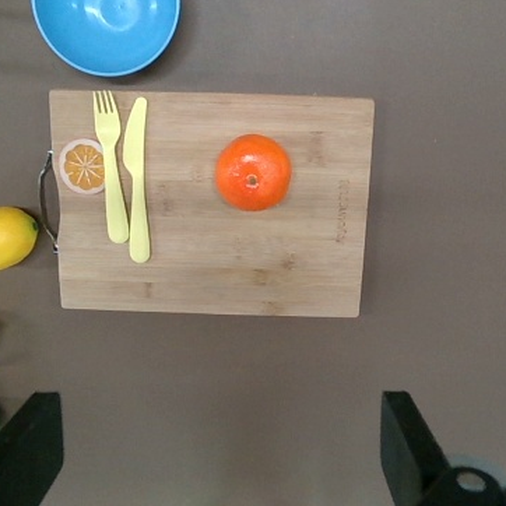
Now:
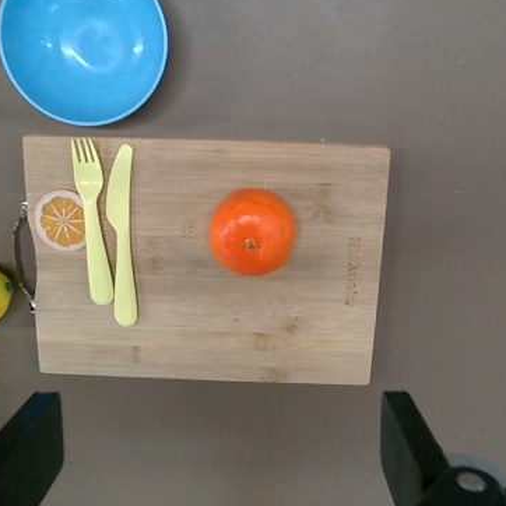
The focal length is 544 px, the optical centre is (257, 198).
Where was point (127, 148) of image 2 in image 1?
[142, 100]
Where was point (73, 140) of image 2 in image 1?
[94, 93]
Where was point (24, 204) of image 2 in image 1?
[49, 153]
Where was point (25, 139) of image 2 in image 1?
[52, 92]
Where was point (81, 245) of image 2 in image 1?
[100, 188]
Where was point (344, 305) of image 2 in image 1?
[335, 243]
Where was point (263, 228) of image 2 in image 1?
[262, 167]
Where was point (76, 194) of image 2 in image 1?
[96, 142]
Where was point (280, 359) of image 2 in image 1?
[278, 294]
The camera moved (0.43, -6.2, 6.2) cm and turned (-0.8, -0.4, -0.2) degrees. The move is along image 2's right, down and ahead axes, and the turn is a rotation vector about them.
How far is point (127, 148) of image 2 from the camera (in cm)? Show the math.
Match in image 1: (142, 100)
Lens distortion: small
Corrected for the turn = (142, 100) rotated by (0.8, 0.4, 0.2) degrees = (146, 92)
Disparity in y = 92 - 148 = -56 px
Pixels from centre = 92 - 198 = -106 px
Depth = (focal length · move down - pixels from centre · move ahead) / disparity = (544 · (-6.2) - (-106) · 6.2) / (-56) = (-3372.8 - (-657.2)) / (-56) = -2715.6 / (-56) = 48.5 cm
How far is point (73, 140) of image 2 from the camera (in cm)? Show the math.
Match in image 1: (94, 93)
Lens distortion: small
Corrected for the turn = (94, 93) rotated by (0.8, 0.4, 0.2) degrees = (98, 85)
Disparity in y = 85 - 140 = -55 px
Pixels from centre = 85 - 198 = -113 px
Depth = (focal length · move down - pixels from centre · move ahead) / disparity = (544 · (-6.2) - (-113) · 6.2) / (-55) = (-3372.8 - (-700.6)) / (-55) = -2672.2 / (-55) = 48.6 cm
